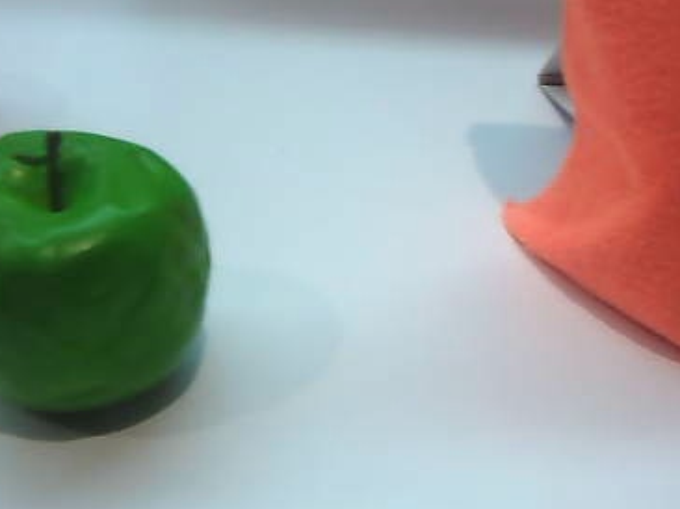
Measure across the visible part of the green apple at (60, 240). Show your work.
Actual span: about 8.1 cm
Edge pixels: (60, 132), (60, 418)
Apparent span = 418 - 132 = 286 px
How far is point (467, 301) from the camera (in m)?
0.324
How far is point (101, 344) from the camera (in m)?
0.226
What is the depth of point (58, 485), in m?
0.239
